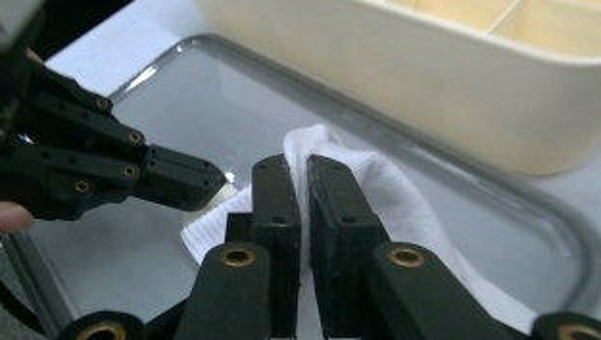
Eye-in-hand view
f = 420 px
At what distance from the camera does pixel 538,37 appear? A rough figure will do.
21 centimetres
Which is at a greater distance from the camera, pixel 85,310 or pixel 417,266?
pixel 85,310
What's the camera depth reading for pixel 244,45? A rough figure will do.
30 centimetres
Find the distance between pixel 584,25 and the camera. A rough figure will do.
19 centimetres
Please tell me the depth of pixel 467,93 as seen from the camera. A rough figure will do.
18 centimetres
